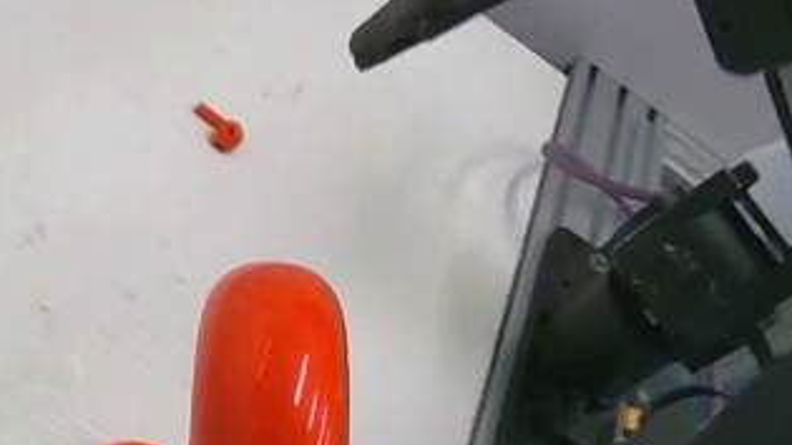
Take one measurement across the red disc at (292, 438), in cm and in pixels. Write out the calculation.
Actual span ≈ 2.0 cm
Edge pixels: (192, 438), (348, 438)
Apparent span = 348 − 192 = 156 px
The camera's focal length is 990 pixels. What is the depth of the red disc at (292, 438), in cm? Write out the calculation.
Depth = focal length × actual span ÷ apparent span = 990 × 2.0 ÷ 156 = 12.7 cm
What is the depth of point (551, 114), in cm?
70.1
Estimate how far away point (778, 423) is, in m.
0.159
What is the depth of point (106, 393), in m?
0.424
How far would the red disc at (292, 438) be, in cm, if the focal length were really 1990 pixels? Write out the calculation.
Depth = focal length × actual span ÷ apparent span = 1990 × 2.0 ÷ 156 = 25.5 cm
